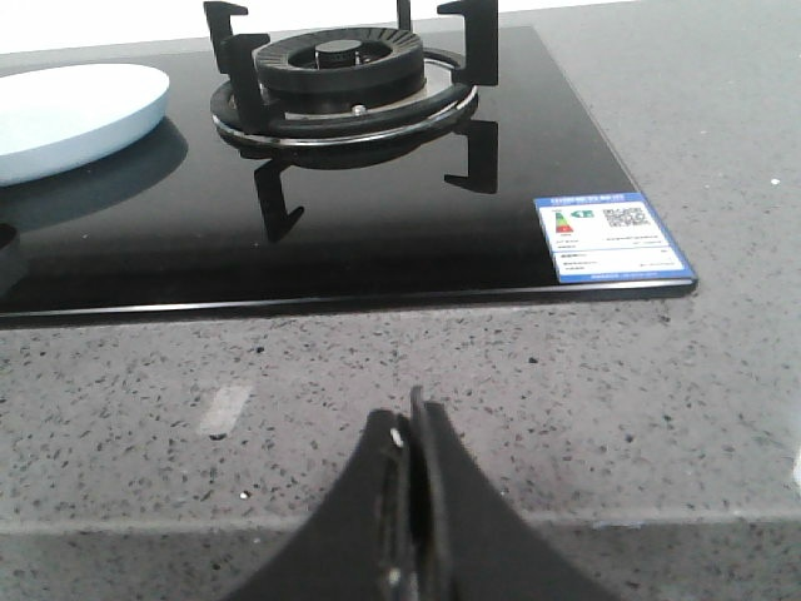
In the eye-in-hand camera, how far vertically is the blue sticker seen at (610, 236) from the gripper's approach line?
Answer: up 0.004 metres
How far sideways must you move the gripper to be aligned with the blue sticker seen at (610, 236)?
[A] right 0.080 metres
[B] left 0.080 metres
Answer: A
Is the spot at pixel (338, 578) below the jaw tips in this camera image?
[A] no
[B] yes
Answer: B
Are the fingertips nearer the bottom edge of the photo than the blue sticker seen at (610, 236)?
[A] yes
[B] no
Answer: A
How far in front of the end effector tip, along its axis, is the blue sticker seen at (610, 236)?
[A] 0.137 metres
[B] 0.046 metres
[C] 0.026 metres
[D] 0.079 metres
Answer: A
